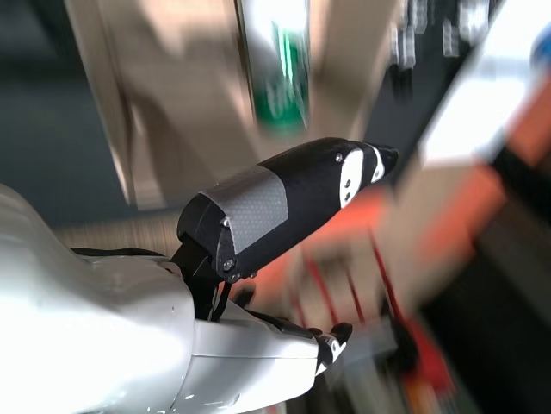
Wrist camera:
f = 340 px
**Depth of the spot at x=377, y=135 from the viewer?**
427mm.

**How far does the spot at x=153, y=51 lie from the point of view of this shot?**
273mm.

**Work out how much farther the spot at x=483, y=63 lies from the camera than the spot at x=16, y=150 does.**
93mm.

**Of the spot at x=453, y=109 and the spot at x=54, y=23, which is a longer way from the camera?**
The spot at x=453, y=109.

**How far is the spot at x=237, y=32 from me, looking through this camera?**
282mm.

